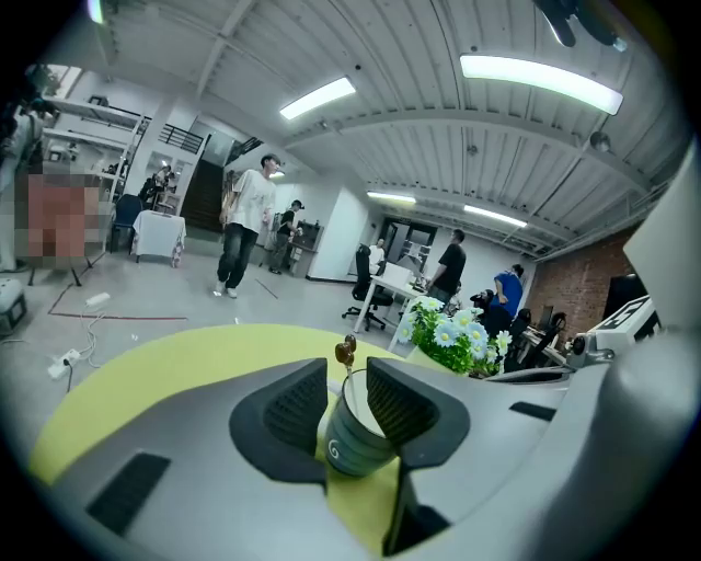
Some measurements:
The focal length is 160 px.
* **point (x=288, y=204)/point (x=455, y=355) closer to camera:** Point (x=455, y=355).
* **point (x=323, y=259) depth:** 407cm.
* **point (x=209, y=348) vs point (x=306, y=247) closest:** Point (x=209, y=348).
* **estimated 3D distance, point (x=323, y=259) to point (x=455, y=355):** 399cm.
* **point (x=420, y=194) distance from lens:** 353cm.
